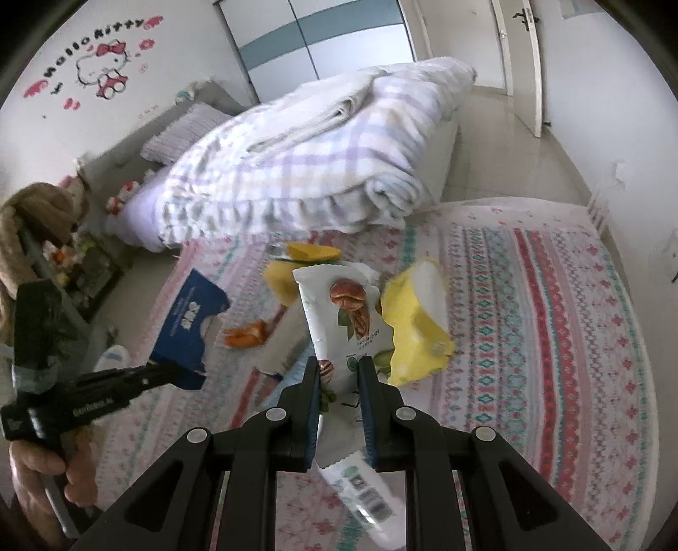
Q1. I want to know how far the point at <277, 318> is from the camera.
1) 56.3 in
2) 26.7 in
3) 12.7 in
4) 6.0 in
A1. 3

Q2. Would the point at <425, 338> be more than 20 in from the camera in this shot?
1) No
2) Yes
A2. 1

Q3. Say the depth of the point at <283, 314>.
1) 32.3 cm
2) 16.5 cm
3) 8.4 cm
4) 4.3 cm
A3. 1

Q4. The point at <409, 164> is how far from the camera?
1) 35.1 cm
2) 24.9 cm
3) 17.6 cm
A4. 2

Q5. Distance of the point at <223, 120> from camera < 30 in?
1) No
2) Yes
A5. 1

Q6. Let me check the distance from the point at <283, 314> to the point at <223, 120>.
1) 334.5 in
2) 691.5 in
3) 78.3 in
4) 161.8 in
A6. 3

